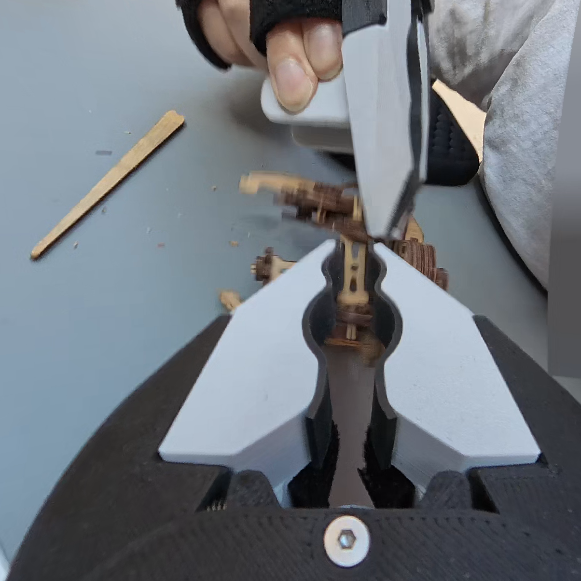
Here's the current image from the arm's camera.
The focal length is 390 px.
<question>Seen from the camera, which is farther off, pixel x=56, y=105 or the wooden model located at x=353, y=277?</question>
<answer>Pixel x=56, y=105 is the farther one.</answer>
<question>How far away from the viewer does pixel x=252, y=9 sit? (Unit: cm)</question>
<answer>That's 13.6 centimetres.</answer>
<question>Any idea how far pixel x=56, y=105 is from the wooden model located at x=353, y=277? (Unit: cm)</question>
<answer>They're about 15.4 centimetres apart.</answer>
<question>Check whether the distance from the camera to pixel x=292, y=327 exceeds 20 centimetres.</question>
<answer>No.</answer>
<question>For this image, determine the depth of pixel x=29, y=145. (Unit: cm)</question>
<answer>Around 17.4 centimetres.</answer>
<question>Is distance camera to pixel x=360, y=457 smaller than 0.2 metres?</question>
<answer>Yes.</answer>
